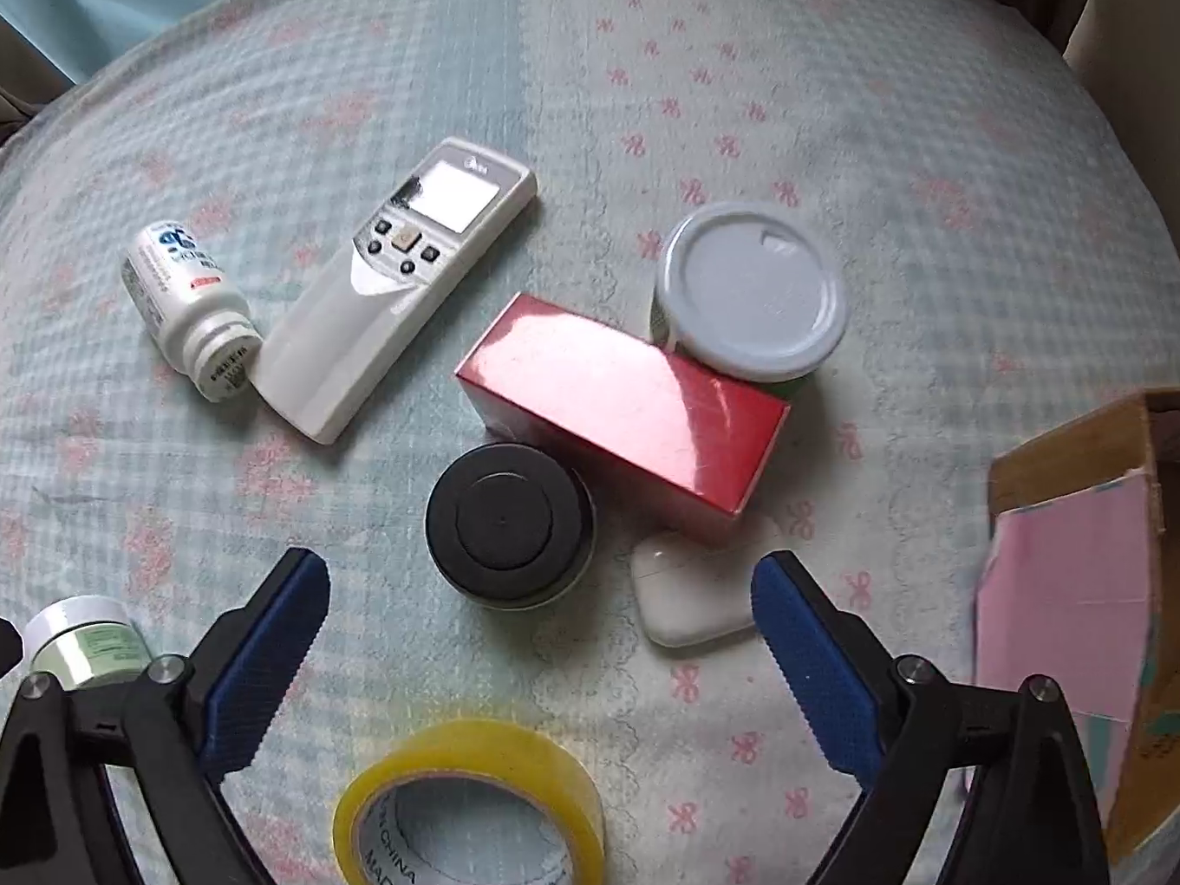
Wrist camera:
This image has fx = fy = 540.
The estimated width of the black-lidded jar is 5.3 centimeters.
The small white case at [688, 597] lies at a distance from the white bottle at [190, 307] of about 23.6 centimeters.
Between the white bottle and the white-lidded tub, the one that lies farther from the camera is the white bottle.
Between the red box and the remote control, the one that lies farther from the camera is the remote control.
